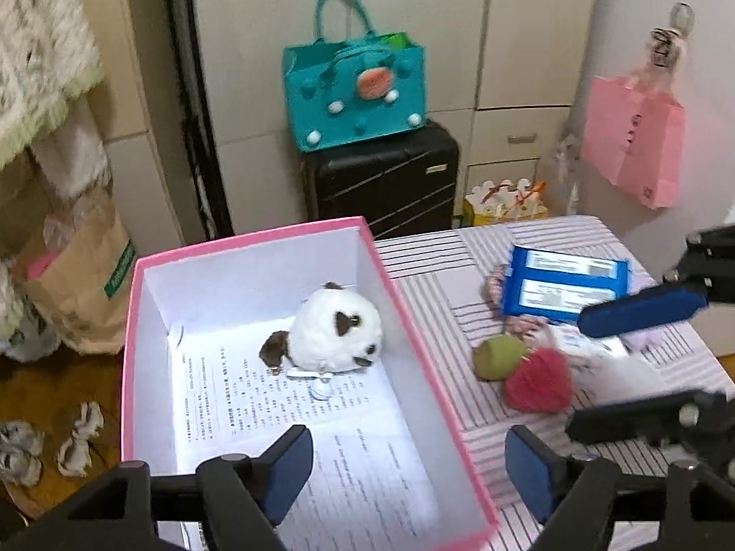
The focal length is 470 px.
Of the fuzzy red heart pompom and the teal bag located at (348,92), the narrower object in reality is the fuzzy red heart pompom.
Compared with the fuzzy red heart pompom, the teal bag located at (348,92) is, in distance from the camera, farther.
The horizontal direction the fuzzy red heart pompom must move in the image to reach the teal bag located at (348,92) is left.
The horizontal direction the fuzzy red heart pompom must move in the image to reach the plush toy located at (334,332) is left.
